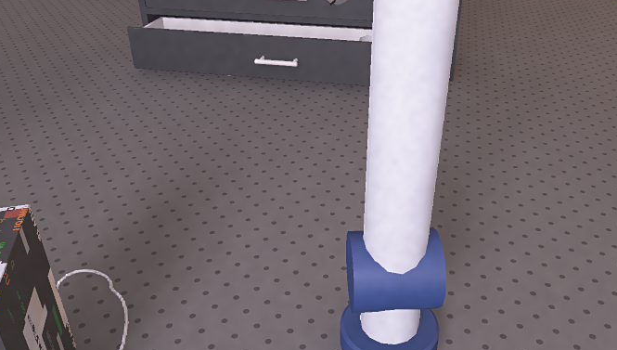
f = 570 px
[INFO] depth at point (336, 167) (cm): 109.2
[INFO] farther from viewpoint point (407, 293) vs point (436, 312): point (436, 312)
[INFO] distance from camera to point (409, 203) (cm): 55.3
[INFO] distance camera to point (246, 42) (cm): 141.1
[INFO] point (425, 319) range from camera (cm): 69.7
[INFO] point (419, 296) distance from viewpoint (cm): 61.4
